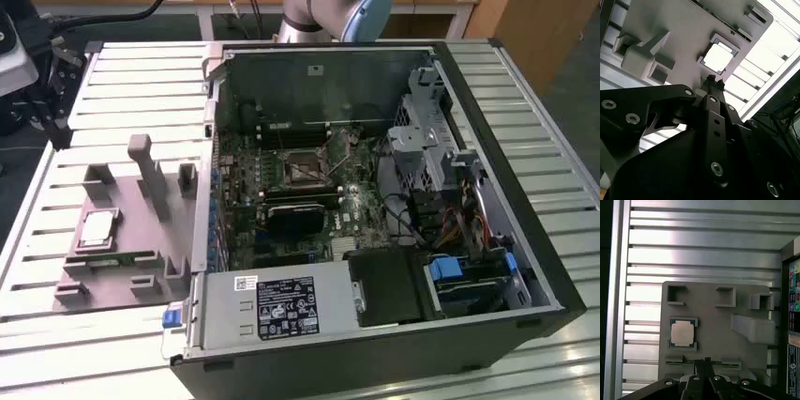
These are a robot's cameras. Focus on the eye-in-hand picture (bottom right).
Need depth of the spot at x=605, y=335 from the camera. 1.153 meters.
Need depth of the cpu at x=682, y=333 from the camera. 0.316 meters.
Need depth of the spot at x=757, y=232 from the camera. 0.351 meters.
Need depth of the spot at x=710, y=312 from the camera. 0.334 meters.
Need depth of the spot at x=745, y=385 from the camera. 0.104 meters.
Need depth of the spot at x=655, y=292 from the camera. 0.338 meters.
